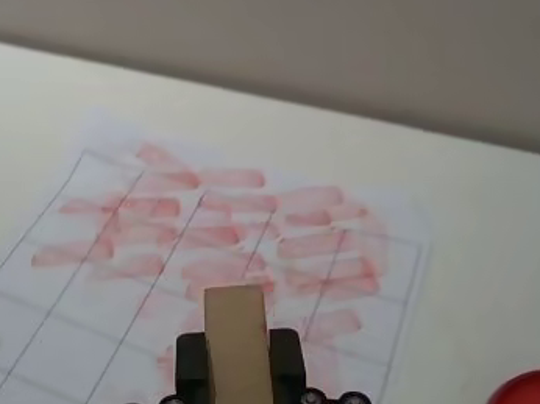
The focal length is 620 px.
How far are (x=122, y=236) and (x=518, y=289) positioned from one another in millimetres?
195

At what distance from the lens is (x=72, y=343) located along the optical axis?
27.5 centimetres

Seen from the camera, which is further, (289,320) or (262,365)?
(289,320)

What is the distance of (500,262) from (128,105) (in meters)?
0.23

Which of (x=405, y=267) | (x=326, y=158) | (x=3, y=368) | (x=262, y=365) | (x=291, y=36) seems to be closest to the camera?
(x=262, y=365)

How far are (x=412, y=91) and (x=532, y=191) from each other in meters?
0.09

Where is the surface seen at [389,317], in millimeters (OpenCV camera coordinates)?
(54, 53, 288)

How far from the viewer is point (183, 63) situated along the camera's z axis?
0.41m

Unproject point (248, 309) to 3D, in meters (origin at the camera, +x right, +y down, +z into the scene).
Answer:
(-0.006, 0.029, 0.166)

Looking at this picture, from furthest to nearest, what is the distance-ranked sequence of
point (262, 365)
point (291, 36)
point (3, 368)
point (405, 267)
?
point (291, 36), point (405, 267), point (3, 368), point (262, 365)

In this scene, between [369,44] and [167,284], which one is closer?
[167,284]

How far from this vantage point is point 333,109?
404 mm

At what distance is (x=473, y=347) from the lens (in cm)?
28.1

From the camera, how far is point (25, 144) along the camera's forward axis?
0.35 meters

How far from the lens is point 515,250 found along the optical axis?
0.31 metres

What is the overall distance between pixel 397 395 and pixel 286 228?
97mm

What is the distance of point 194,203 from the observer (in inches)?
12.75

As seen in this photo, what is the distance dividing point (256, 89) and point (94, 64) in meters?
0.11

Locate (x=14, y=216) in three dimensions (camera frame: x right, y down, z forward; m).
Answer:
(-0.135, 0.007, 0.316)

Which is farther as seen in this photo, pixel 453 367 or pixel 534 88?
pixel 534 88

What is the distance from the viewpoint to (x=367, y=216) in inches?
12.67

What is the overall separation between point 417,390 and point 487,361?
0.117 ft

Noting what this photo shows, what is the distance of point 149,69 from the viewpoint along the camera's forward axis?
42.8cm
